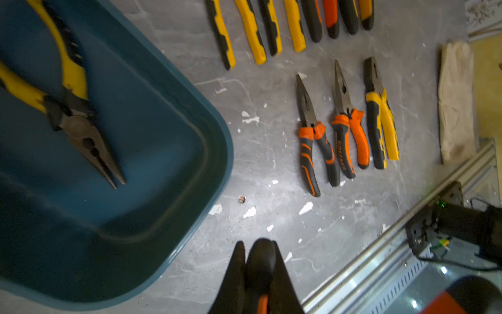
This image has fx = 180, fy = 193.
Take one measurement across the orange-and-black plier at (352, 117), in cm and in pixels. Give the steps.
Real size: about 4.8 cm
Edges: (333, 120), (363, 116)
Apparent size = sqrt((363 - 333)^2 + (120 - 116)^2) = 30 px
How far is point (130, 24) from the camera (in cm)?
12.1
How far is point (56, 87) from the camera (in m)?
0.155
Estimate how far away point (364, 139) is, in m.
0.276
